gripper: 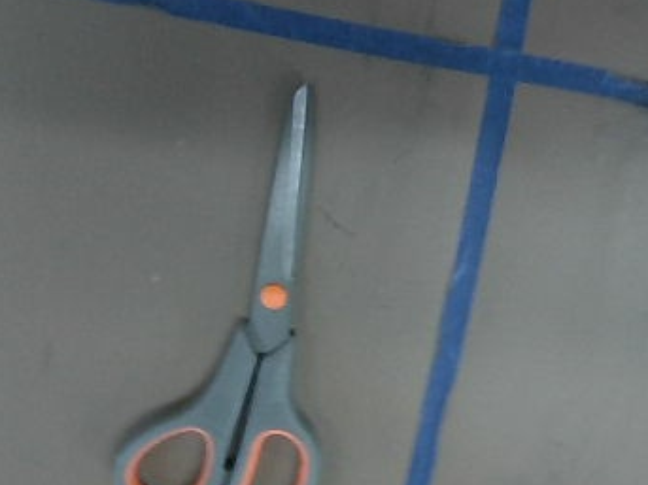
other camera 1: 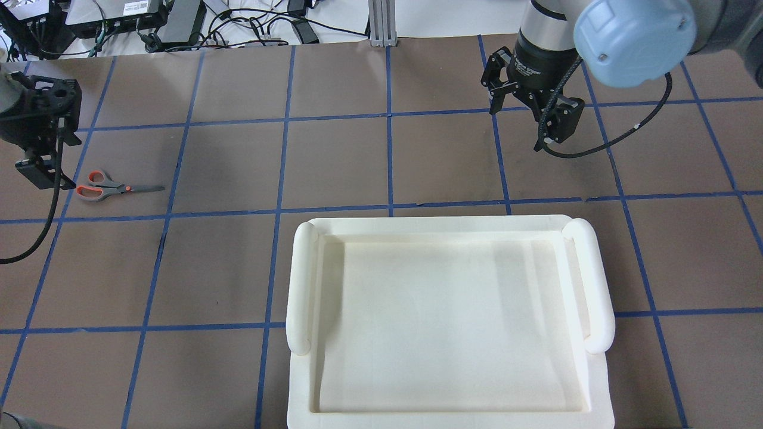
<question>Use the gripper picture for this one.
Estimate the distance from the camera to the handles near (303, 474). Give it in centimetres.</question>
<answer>35.5 centimetres.</answer>
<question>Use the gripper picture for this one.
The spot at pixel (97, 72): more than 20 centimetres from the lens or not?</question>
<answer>Yes.</answer>
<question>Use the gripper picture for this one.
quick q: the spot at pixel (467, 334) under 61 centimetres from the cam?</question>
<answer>Yes.</answer>
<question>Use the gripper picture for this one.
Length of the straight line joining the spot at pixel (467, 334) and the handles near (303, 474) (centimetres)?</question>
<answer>8.8 centimetres.</answer>
